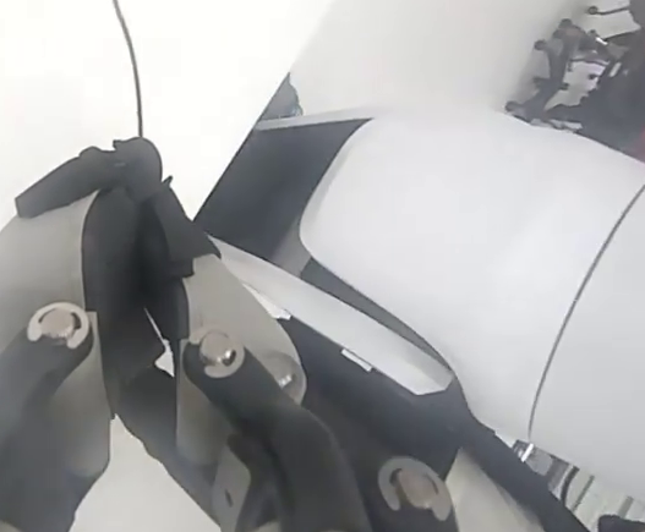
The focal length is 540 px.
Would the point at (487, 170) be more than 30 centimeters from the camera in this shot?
yes

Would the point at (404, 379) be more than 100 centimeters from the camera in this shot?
no

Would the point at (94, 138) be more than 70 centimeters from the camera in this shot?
no

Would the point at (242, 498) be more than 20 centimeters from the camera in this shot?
no

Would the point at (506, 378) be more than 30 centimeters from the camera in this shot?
yes

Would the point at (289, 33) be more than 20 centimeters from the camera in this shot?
yes

